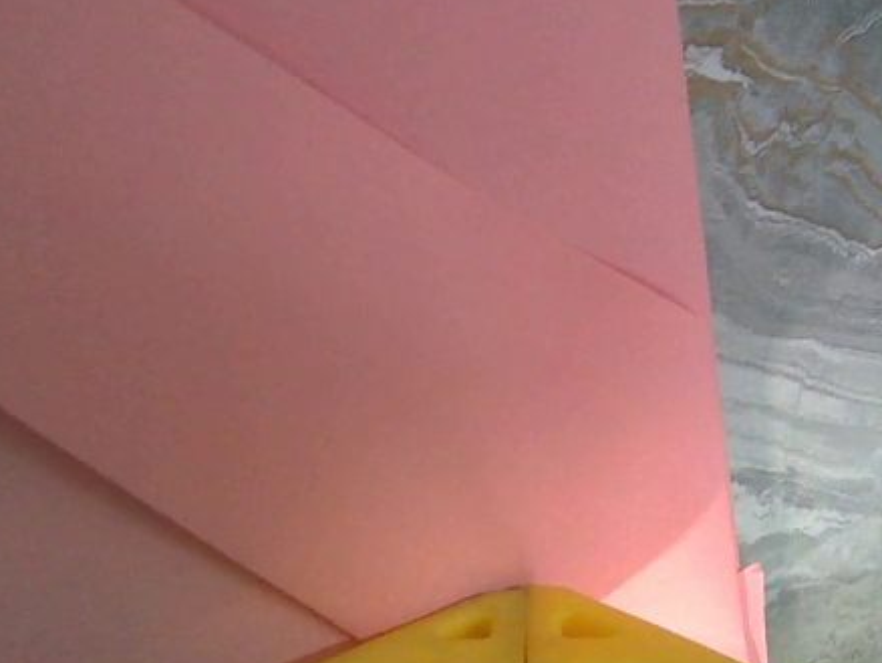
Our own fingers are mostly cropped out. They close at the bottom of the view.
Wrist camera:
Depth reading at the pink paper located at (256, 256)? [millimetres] 65
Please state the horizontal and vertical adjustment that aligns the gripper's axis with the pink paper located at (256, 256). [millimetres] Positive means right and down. [-22, -49]
